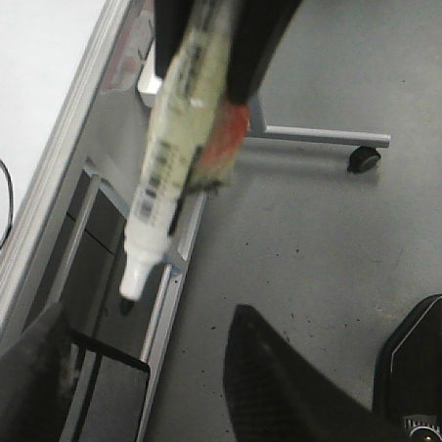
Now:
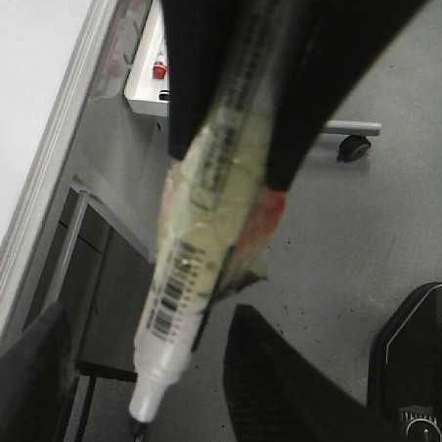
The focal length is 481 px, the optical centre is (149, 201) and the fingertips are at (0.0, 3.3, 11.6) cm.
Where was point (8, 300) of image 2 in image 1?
[24, 256]
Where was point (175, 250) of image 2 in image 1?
[156, 150]
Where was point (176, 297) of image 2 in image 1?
[156, 186]
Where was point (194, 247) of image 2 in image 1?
[169, 144]
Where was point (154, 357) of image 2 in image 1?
[138, 238]
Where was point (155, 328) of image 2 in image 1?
[140, 213]
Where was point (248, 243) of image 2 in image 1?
[215, 152]
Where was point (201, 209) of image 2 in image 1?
[176, 113]
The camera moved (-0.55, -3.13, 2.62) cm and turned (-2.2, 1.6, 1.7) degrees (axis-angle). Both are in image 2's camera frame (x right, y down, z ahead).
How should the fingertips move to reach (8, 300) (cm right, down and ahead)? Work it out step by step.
Same point in image 1: (24, 256)
Lens distortion: small
Corrected for the turn = (24, 256) rotated by (2.2, -1.6, -1.7) degrees = (11, 242)
Shift in y = 242 − 300 = -58 px
Pixels from centre = 242 − 201 = 41 px
Depth = (focal length × move down − pixels from centre × move ahead) ÷ shift = (481 × (-3.13) − 41 × 2.62) ÷ (-58) = (-1505.53 − 107.42) ÷ (-58) = -1612.95 ÷ (-58) = 27.8 cm
Right of the camera = (x − centre x) × depth ÷ focal length = (8 − 149) × 27.8 ÷ 481 = -8.1 cm
Down from the camera = (y − centre y) × depth ÷ focal length = (300 − 201) × 27.8 ÷ 481 = 5.7 cm
From the fingertips = (right, down, depth) − fingertips = (-8.1, 5.7, 27.8) − (0.0, 3.3, 11.6) = (-8.1, 2.4, 16.2) cm
Would closing now pinch that exact spot? no
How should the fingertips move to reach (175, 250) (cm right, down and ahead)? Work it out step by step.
Same point in image 1: (156, 150)
Lens distortion: small
Corrected for the turn = (156, 150) rotated by (2.2, -1.6, -1.7) degrees = (141, 131)
Shift in y = 131 − 250 = -119 px
Pixels from centre = 131 − 201 = -70 px
Depth = (focal length × move down − pixels from centre × move ahead) ÷ shift = (481 × (-3.13) − (-70) × 2.62) ÷ (-119) = (-1505.53 − (-183.4)) ÷ (-119) = -1322.13 ÷ (-119) = 11.1 cm
Right of the camera = (x − centre x) × depth ÷ focal length = (175 − 149) × 11.1 ÷ 481 = 0.6 cm
Down from the camera = (y − centre y) × depth ÷ focal length = (250 − 201) × 11.1 ÷ 481 = 1.1 cm
From the fingertips = (right, down, depth) − fingertips = (0.6, 1.1, 11.1) − (0.0, 3.3, 11.6) = (0.6, -2.2, -0.5) cm
Would closing now pinch that exact spot? no
